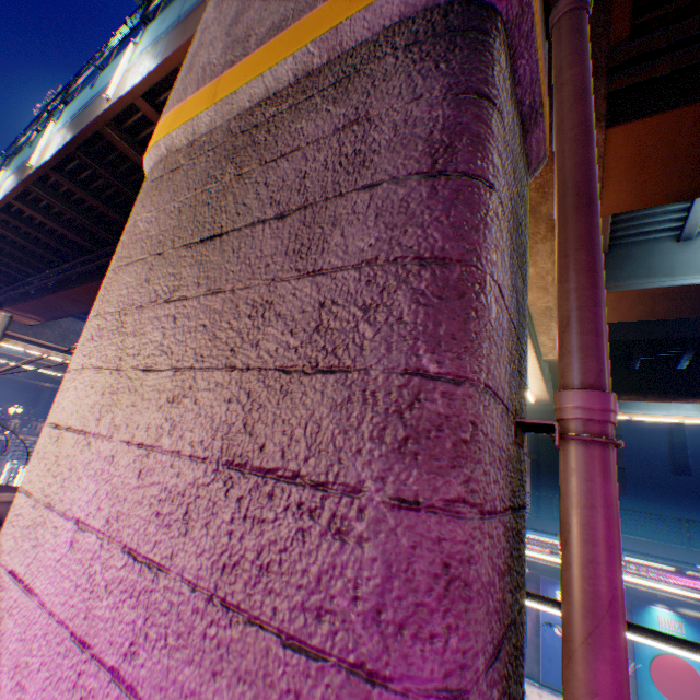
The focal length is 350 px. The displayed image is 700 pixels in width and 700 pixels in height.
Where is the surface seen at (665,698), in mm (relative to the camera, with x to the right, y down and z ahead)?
(12692, 14012, 14078)

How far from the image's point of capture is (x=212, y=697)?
1.06 m

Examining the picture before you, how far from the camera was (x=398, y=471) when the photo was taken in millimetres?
1030

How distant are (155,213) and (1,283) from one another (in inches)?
1071

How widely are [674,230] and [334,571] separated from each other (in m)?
12.3

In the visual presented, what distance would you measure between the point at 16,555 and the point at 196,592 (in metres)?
1.57

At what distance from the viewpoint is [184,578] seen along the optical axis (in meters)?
1.27

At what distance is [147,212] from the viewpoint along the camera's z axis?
269 cm

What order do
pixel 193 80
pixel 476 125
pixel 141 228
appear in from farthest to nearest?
pixel 193 80, pixel 141 228, pixel 476 125

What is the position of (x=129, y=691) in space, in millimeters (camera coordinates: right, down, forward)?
(-775, 1202, 1230)

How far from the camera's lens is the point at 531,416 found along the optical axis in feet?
64.7

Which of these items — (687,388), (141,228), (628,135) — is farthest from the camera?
(687,388)

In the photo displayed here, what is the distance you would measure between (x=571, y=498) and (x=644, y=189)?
24.0ft

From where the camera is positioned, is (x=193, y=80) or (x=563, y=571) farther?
(x=193, y=80)

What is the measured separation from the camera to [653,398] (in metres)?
17.9

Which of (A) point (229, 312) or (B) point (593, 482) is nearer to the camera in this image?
(B) point (593, 482)

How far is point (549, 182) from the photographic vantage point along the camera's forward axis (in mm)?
5371

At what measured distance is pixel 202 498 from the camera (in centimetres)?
136

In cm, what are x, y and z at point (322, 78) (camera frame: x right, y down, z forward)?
(-16, -153, 197)

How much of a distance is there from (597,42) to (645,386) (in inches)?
732

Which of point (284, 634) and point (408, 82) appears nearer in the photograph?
point (284, 634)

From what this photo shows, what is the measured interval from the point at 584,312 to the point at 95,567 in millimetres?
2497

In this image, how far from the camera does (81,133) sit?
29.6 ft
